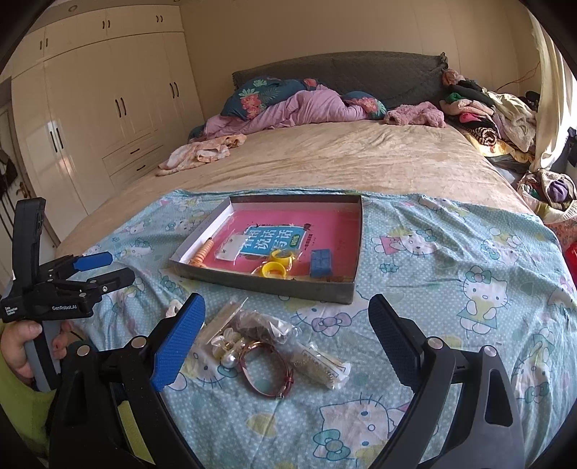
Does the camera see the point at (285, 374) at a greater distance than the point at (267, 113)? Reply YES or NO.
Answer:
NO
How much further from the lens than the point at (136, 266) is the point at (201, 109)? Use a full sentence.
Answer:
The point at (201, 109) is farther from the camera than the point at (136, 266) by 7.1 feet.
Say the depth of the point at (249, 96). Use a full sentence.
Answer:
The camera is separated from the point at (249, 96) by 4.1 feet.
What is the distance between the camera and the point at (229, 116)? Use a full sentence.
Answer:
In camera coordinates, the point at (229, 116) has a depth of 4.4 feet.
